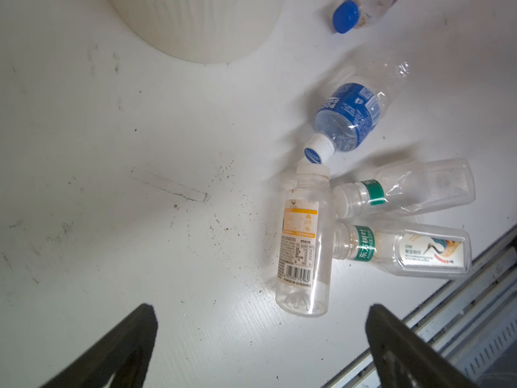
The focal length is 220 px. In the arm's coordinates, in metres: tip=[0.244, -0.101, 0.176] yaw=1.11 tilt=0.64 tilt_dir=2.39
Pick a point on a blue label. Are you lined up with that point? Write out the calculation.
Blue label: at (352, 101)
Spot straight below the gripper: (230, 261)
Error right in the image ≈ 0.124 m
Error up in the image ≈ 0.163 m
Image right, in the arm's axes = (cos(yaw), sin(yaw)) = (cos(1.11), sin(1.11)) = (0.445, 0.896)
Image up, in the arm's axes = (-sin(yaw), cos(yaw)) = (-0.896, 0.445)
Move = error right * image right + error up * image up = 0.124 * (0.445, 0.896) + 0.163 * (-0.896, 0.445) = (-0.091, 0.184) m
Goal = tip + move = (0.244, -0.101) + (-0.091, 0.184) = (0.153, 0.083) m
Length of the move = sqrt((-0.091)^2 + 0.184^2) = 0.205 m
Lined up (within 0.02 m)? 0.205 >= 0.02, so no
